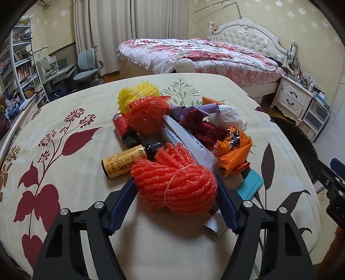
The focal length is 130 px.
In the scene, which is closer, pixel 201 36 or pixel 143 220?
pixel 143 220

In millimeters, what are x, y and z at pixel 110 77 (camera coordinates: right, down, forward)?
(-1292, -1386, 2246)

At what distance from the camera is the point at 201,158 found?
14.7 cm

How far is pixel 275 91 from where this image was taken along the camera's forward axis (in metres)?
1.350

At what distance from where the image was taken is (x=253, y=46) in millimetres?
1471

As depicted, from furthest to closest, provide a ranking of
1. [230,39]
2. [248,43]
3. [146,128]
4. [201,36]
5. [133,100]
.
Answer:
[201,36], [230,39], [248,43], [133,100], [146,128]

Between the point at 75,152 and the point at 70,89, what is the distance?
2785 millimetres

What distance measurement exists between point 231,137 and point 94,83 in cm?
252.9

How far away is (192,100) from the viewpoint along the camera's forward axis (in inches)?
10.08

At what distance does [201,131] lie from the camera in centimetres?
16.7

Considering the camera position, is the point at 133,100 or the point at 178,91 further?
the point at 178,91

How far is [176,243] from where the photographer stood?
0.095 metres

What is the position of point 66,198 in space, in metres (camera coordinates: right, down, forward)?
(-0.134, 0.067, 0.115)

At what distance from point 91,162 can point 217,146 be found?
16.0cm

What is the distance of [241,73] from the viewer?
78.5 centimetres

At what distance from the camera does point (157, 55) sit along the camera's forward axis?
2.035 feet

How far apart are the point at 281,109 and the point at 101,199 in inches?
83.13
